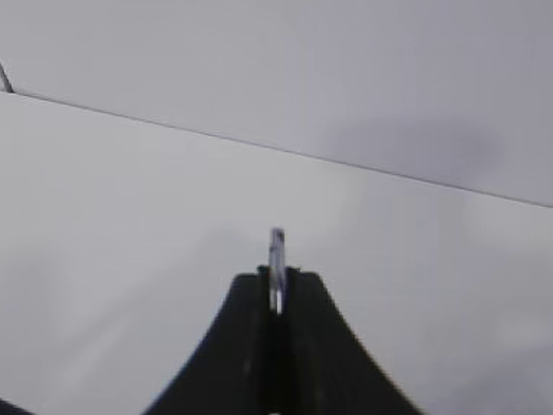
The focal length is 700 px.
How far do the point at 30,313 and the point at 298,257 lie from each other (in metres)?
0.15

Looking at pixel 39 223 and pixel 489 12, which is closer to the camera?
pixel 489 12

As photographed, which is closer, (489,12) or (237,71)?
(489,12)

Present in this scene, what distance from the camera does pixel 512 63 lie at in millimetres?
353

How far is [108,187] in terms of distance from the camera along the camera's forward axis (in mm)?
469

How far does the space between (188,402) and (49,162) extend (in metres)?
0.44

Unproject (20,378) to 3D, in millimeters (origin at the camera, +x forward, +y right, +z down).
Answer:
(376, -133, 89)

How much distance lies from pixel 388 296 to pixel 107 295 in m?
0.16

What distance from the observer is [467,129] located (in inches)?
15.61

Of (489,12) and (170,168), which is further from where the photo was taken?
(170,168)

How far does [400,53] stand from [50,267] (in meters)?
0.24

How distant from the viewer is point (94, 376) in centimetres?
37.3

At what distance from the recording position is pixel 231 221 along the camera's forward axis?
17.16 inches

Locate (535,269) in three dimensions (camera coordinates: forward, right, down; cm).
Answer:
(38.5, 14.0, 3.3)

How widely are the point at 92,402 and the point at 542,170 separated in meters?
0.27

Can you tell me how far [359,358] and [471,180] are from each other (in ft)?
1.16

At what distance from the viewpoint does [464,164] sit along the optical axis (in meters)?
0.42

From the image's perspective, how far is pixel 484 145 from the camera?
0.40 metres

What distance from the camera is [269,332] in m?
0.10

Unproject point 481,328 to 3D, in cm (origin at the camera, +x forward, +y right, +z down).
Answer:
(36.5, 10.5, 6.1)

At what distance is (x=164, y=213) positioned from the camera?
44.7cm
